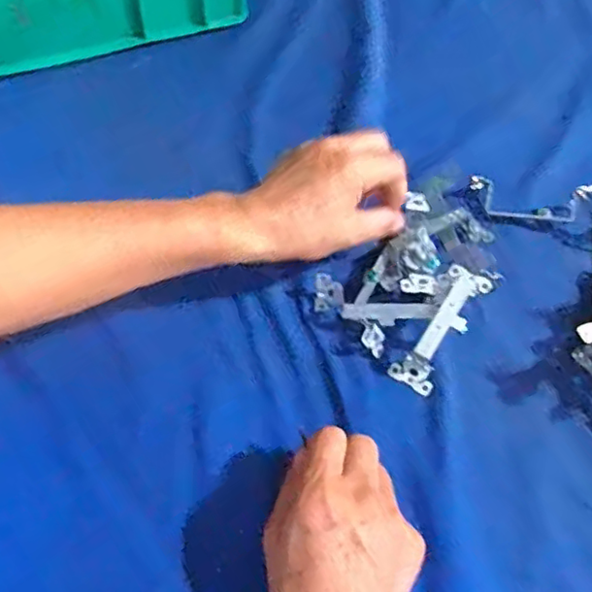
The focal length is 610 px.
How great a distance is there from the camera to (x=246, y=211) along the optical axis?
420mm

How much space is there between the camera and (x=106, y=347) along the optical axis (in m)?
0.463

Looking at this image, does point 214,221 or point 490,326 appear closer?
point 214,221

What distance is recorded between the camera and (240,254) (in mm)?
418

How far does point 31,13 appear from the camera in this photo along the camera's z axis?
1.887 feet

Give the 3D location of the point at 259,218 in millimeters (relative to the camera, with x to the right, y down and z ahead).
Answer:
(-25, -53, 417)

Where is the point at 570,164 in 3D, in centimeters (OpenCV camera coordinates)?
(25.8, -12.4, 58.0)

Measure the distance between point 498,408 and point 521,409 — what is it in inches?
0.67

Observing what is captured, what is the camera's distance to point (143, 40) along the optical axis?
64.3 cm

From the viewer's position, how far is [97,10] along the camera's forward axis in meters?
0.601

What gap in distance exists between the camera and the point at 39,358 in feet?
1.483

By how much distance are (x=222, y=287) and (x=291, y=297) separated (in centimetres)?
5.6

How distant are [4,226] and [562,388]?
1.311 feet

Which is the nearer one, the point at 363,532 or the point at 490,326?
the point at 363,532

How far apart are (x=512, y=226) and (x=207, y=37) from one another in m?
0.385

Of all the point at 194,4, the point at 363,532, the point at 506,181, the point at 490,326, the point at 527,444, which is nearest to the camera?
the point at 363,532

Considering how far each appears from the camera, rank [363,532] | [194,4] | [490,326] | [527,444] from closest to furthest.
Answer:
[363,532] < [527,444] < [490,326] < [194,4]

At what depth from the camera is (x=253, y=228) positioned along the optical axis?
1.352ft

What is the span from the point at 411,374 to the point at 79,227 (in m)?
0.259

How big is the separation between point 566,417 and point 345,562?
0.702ft

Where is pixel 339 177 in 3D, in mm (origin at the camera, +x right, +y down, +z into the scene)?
(30, -82, 423)

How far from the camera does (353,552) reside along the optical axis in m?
0.328
